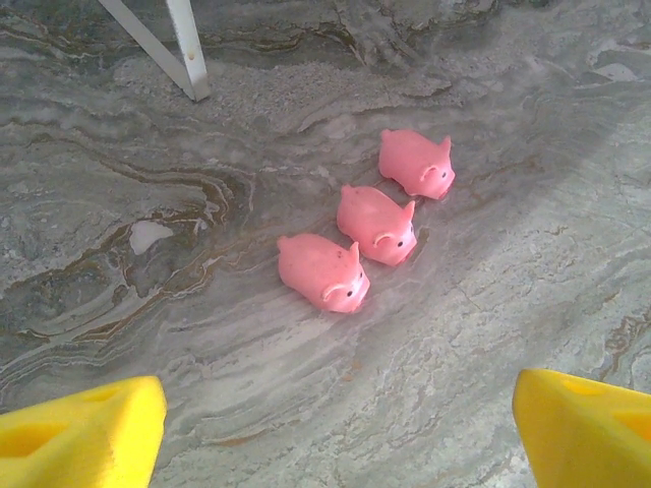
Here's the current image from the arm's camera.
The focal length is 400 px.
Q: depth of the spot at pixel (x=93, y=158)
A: That's 227 millimeters.
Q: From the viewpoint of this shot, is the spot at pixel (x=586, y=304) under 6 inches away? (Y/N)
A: N
